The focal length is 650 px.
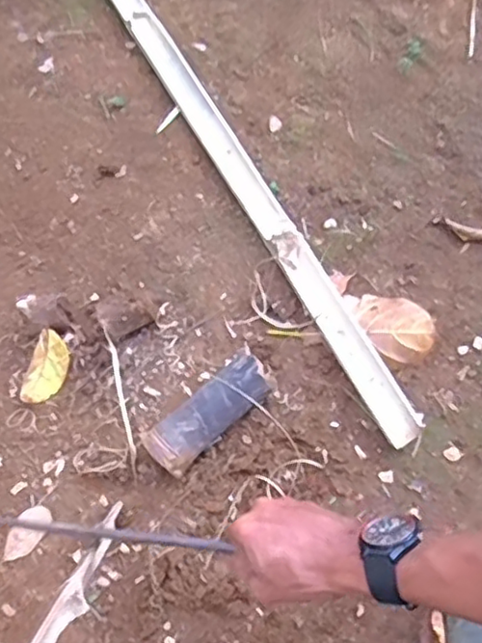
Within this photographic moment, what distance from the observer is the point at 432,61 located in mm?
823

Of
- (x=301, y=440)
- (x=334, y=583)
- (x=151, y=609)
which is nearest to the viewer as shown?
(x=334, y=583)

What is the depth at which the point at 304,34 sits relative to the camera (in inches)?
34.44

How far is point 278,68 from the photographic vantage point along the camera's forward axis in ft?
2.810

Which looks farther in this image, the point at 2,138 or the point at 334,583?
the point at 2,138

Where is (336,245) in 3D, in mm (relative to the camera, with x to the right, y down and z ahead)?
(109, -86, 745)

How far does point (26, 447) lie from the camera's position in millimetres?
684

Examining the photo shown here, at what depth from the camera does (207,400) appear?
2.104 feet

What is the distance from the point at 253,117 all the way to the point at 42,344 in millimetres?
384

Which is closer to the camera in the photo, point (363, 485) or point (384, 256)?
point (363, 485)

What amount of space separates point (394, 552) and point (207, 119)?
58.7cm

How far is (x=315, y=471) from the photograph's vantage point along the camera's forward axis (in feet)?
2.129

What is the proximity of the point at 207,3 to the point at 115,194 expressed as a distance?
0.327 meters

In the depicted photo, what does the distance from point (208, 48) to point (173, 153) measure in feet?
0.571

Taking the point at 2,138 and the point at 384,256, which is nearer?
the point at 384,256

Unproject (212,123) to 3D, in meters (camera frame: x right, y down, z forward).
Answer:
(-0.035, -0.243, 0.815)

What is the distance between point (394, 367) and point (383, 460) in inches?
3.99

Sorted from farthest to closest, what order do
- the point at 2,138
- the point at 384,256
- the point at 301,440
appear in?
1. the point at 2,138
2. the point at 384,256
3. the point at 301,440

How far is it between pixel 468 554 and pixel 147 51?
0.746m

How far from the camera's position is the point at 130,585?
617 mm

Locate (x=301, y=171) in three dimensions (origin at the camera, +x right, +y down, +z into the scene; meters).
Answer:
(0.072, -0.179, 0.786)

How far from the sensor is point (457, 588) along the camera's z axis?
37.3cm

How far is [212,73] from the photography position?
2.850 ft
